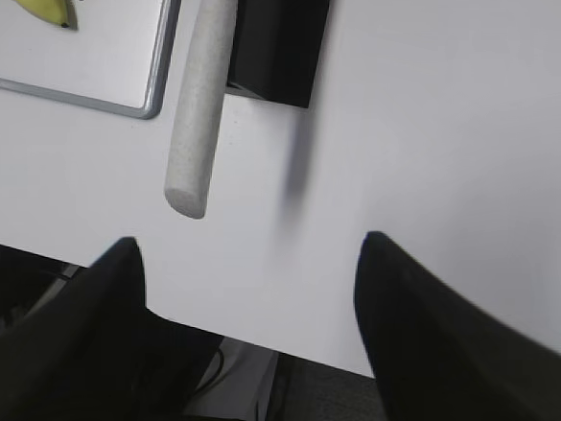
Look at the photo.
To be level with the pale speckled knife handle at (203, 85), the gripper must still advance 10.7 cm.
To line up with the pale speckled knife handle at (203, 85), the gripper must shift left.
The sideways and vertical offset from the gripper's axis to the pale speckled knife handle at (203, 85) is 1.9 cm to the left and 2.2 cm up.
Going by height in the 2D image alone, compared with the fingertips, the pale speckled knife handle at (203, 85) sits higher.
